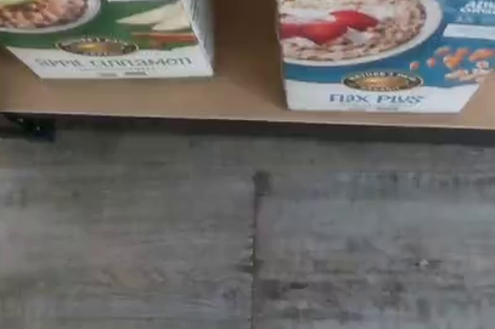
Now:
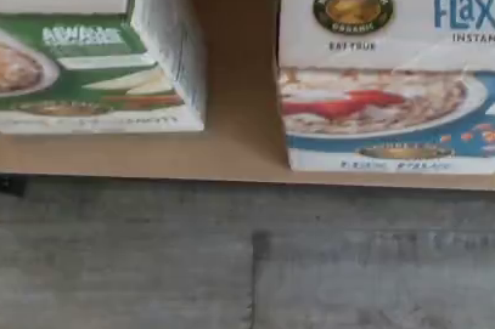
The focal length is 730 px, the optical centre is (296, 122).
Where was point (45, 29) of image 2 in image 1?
out of view
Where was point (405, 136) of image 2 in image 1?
[381, 63]
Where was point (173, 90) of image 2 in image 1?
[190, 27]
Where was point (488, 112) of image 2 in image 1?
[444, 34]
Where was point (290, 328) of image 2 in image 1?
[286, 255]
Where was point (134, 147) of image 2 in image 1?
[153, 91]
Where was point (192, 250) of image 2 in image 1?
[201, 189]
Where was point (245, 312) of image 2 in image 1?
[247, 241]
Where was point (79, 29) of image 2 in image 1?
out of view
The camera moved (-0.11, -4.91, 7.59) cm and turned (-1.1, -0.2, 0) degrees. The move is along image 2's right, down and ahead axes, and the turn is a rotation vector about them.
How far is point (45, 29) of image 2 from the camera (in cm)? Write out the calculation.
Same point in image 1: out of view, so can't triangulate
Estimated depth ~ 27.2 cm
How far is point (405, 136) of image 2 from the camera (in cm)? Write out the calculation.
Same point in image 1: (381, 63)
Lens distortion: small
With the camera's turn undone = (381, 63) rotated by (1.1, 0.2, 0) degrees = (384, 49)
Shift in y = 49 - 136 = -87 px
Pixels from centre = 49 - 122 = -73 px
Depth = (focal length * move down - pixels from centre * move ahead) / shift = (730 * (-4.91) - (-73) * 7.59) / (-87) = (-3584.3 - (-554.07)) / (-87) = -3030.23 / (-87) = 34.8 cm
